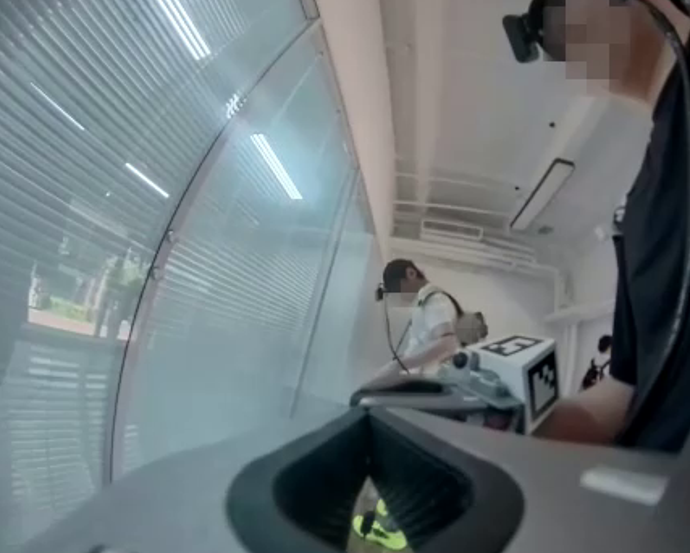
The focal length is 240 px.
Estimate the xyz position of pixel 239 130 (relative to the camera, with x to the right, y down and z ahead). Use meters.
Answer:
(-0.351, -0.491, 0.721)

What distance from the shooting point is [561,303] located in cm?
326.3

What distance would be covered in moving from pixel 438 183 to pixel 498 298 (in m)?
2.178

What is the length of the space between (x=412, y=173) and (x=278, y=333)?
11.987 feet

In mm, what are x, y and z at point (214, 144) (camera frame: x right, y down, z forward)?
(-386, -391, 631)

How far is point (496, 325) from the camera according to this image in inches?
138.09

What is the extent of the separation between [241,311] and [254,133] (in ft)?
2.190

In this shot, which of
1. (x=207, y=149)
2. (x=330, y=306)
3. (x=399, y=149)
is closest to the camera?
(x=207, y=149)

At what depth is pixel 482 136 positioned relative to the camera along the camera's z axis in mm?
2800

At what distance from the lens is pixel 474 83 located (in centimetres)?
220.8

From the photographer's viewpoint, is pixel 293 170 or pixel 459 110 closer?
pixel 293 170

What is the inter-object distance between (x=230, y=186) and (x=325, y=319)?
1.257 metres

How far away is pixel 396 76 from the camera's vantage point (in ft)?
8.126

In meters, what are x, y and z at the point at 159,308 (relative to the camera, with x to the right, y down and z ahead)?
(-0.481, 0.077, 0.544)

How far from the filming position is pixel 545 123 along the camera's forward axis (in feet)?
7.290

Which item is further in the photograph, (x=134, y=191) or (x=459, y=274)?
(x=459, y=274)

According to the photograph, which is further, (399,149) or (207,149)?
(399,149)

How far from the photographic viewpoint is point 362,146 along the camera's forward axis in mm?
2029

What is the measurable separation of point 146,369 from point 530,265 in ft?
15.638

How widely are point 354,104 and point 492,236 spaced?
340.6 centimetres

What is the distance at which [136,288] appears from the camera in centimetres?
48.8

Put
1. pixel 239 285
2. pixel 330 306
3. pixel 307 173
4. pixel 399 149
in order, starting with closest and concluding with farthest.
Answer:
1. pixel 239 285
2. pixel 307 173
3. pixel 330 306
4. pixel 399 149

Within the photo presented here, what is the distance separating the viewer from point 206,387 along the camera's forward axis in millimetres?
730
